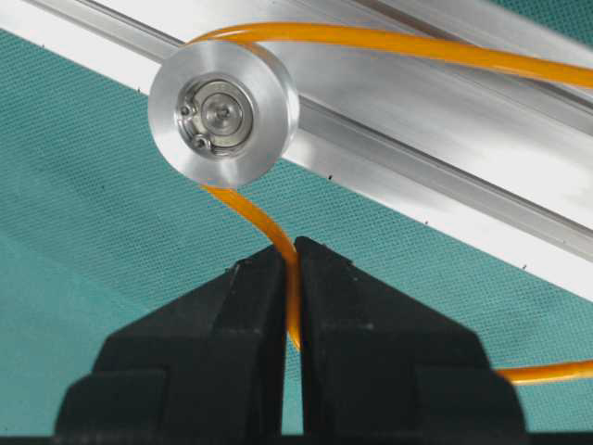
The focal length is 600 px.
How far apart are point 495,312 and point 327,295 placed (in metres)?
0.129

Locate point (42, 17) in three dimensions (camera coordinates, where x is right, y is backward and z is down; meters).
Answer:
(-0.068, -0.163, -0.058)

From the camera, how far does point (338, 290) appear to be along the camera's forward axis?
10.9 cm

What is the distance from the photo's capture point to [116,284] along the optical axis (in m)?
0.225

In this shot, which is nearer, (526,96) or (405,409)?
(405,409)

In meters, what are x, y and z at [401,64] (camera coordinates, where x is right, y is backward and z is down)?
(0.028, -0.152, -0.042)

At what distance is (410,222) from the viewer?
206mm

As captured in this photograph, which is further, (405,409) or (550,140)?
(550,140)

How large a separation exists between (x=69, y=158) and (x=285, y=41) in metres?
0.094

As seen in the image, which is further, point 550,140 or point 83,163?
point 83,163

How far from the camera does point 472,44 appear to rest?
0.483 feet

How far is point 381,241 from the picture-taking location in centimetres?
20.9

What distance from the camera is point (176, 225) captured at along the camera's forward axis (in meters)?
0.211

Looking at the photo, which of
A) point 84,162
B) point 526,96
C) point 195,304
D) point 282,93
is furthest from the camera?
point 84,162

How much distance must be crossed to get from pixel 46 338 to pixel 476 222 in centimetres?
17.4

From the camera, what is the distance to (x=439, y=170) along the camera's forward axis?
0.166 m

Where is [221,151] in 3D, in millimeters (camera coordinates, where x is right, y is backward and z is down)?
(-16, -134, -18)

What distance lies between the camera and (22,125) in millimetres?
204

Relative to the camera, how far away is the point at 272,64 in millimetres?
129

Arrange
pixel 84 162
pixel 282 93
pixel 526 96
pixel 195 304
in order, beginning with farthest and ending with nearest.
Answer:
pixel 84 162
pixel 526 96
pixel 282 93
pixel 195 304

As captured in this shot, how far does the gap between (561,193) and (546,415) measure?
109 millimetres

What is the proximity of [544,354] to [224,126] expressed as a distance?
6.00 inches

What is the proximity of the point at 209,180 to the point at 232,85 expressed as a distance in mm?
22
